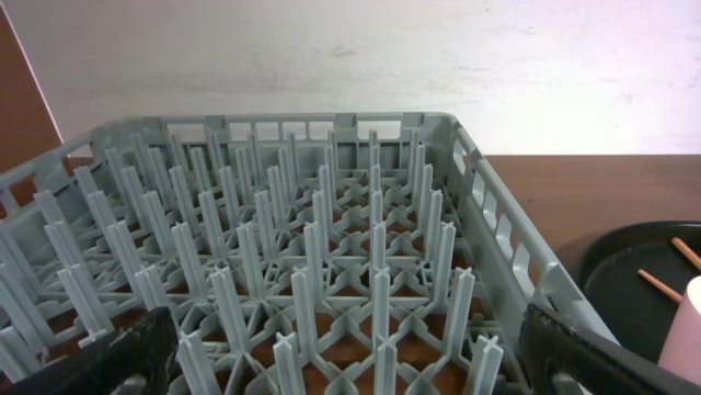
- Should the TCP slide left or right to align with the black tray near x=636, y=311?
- Right for the black tray near x=636, y=311.
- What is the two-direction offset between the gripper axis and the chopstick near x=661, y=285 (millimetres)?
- To line the gripper up with the chopstick near x=661, y=285 in its own frame, it should move 287 mm to the right and 144 mm down.
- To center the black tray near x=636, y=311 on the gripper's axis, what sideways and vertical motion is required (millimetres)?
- Move the gripper 251 mm to the right and 152 mm down.
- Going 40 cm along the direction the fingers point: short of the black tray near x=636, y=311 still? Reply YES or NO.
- NO
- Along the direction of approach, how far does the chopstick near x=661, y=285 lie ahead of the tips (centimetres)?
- Around 18.7 cm forward.
